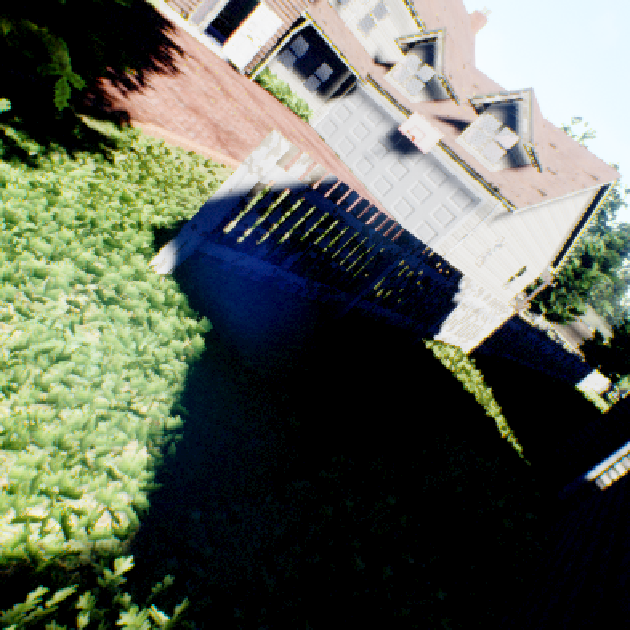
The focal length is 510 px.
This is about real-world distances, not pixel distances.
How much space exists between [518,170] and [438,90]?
5.29m

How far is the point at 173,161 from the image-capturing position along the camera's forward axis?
7.47 metres

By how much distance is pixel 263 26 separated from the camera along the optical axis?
54.8 ft

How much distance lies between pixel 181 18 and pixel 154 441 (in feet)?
55.6

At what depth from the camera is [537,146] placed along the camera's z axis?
736 inches

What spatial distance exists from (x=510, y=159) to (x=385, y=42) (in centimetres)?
856

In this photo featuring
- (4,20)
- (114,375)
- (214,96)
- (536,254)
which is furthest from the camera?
(536,254)

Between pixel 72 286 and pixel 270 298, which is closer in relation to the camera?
pixel 72 286

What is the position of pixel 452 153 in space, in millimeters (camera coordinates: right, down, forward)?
(5436, -6389, 19272)

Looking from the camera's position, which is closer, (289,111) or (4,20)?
(4,20)

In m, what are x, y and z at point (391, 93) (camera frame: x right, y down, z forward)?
(3.40, -9.71, 21.16)

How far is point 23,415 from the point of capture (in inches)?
98.5

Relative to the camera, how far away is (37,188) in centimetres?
365

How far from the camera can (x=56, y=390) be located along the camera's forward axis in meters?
2.65

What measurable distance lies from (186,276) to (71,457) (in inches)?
68.9

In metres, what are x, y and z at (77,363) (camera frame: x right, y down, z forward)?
(-1.30, 0.24, 2.91)

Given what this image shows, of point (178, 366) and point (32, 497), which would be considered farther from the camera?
point (178, 366)

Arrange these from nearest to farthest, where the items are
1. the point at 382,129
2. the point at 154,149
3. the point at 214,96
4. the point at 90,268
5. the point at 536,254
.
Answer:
the point at 90,268 < the point at 154,149 < the point at 214,96 < the point at 382,129 < the point at 536,254

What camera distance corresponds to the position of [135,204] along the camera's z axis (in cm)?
478

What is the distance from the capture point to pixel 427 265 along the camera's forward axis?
6.53 metres

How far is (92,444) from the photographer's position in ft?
8.65

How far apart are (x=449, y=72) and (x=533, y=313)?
122 feet

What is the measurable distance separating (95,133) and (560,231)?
2238 cm
